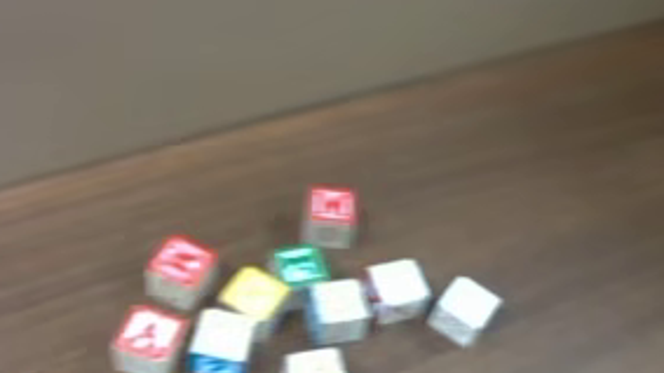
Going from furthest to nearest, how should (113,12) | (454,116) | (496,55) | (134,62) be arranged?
1. (496,55)
2. (454,116)
3. (134,62)
4. (113,12)

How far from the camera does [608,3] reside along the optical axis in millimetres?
730

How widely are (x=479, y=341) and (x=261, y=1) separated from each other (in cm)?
27.0

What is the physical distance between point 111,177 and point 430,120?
254 mm

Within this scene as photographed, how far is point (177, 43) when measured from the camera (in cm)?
52.0

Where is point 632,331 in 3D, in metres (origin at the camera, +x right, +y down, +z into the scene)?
(0.219, 0.105, 0.528)

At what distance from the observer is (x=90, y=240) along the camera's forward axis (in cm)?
51.8

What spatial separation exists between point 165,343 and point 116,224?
117 mm

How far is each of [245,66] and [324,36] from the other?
6.4 centimetres

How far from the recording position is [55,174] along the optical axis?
0.55m

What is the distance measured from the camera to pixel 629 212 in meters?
0.61

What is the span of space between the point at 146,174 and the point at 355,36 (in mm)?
185

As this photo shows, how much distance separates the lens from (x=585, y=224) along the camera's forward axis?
1.933 feet

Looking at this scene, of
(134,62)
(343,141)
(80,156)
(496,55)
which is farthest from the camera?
(496,55)

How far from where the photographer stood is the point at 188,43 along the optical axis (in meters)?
0.52

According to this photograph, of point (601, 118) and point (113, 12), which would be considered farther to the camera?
point (601, 118)

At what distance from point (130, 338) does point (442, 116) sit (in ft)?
1.06

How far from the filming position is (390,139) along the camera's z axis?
2.026 feet

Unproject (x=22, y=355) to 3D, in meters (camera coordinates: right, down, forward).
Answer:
(-0.179, 0.099, 0.460)

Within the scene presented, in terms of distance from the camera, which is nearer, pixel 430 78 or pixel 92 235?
pixel 92 235

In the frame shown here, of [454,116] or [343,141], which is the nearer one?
[343,141]

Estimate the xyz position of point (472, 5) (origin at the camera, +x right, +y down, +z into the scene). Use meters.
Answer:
(0.117, -0.148, 0.635)

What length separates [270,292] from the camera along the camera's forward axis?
474 mm
